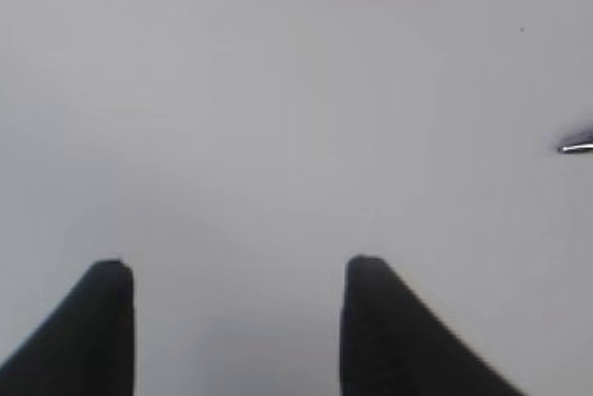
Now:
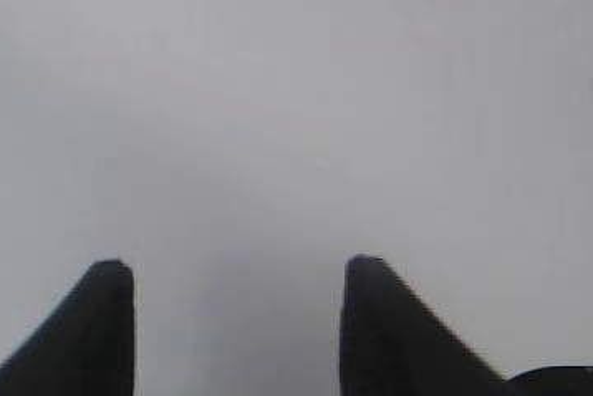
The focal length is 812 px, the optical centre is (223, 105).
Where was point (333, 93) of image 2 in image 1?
[310, 155]
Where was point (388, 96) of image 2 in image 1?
[361, 158]
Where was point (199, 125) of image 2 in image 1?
[185, 186]
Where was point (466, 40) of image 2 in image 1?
[432, 105]
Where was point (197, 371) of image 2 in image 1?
out of view
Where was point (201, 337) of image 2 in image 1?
[188, 390]
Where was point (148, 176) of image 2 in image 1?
[137, 235]
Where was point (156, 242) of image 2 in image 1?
[145, 299]
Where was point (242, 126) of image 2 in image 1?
[226, 187]
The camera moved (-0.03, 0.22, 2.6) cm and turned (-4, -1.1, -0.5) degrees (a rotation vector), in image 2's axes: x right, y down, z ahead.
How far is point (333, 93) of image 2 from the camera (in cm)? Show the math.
Same point in image 1: (310, 155)
Lens distortion: small
Corrected for the turn = (310, 155) rotated by (4, 1.1, 0.5) degrees = (325, 99)
Disparity in x = 325 - 333 = -8 px, too small to triangulate
Depth: about 36.0 cm
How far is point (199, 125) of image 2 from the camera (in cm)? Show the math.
Same point in image 1: (185, 186)
Lens distortion: small
Corrected for the turn = (185, 186) rotated by (4, 1.1, 0.5) degrees = (200, 129)
Disparity in y = 129 - 125 = 4 px, too small to triangulate
Depth: about 35.7 cm
